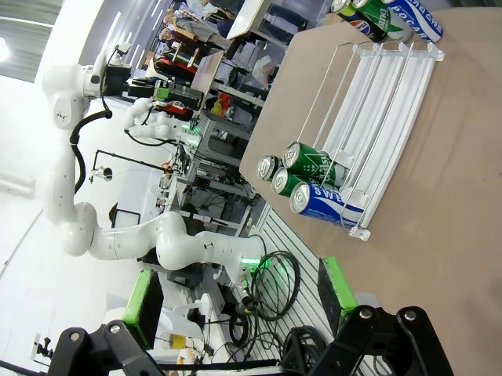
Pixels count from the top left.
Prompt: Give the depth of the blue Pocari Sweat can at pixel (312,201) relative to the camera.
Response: 434 millimeters

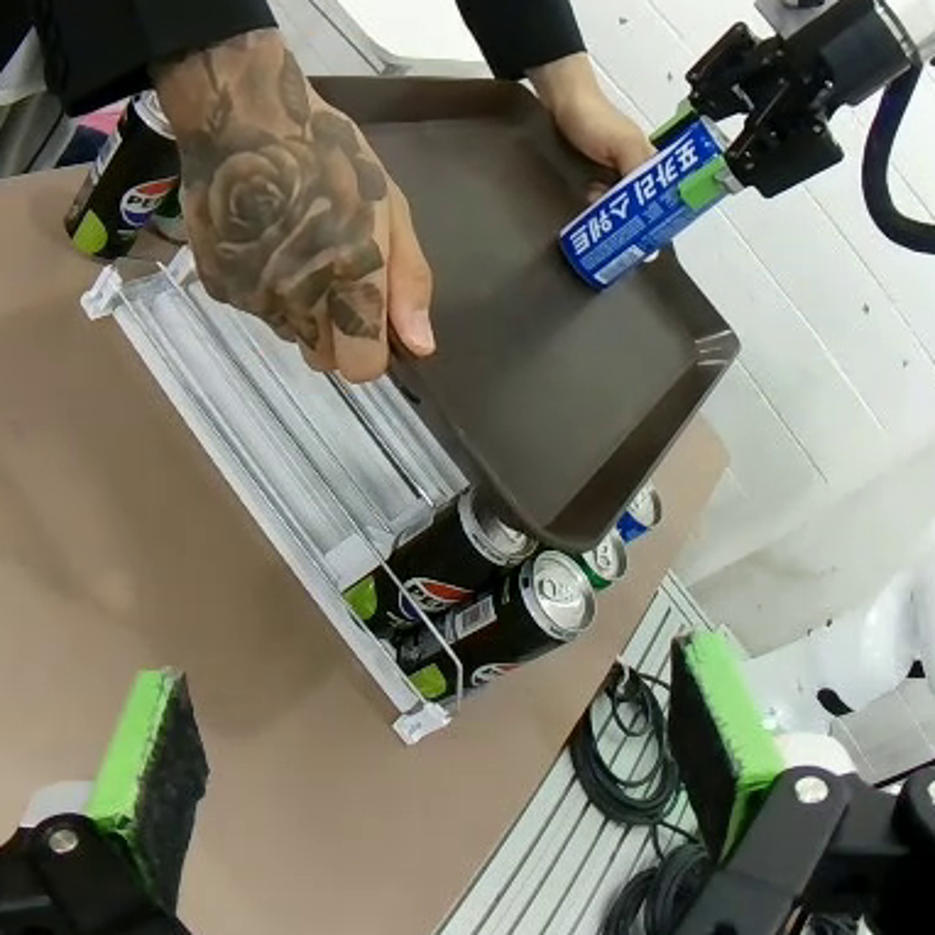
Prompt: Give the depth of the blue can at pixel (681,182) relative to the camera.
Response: 549 millimeters

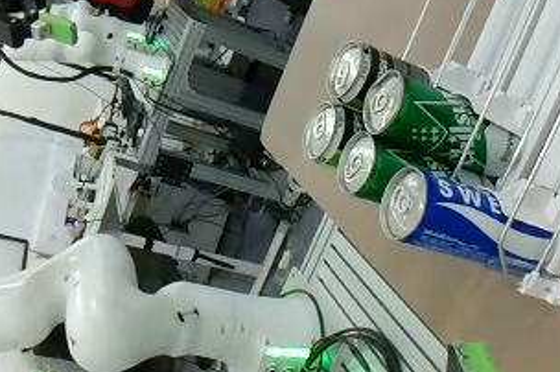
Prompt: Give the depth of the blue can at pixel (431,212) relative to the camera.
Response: 433 millimeters

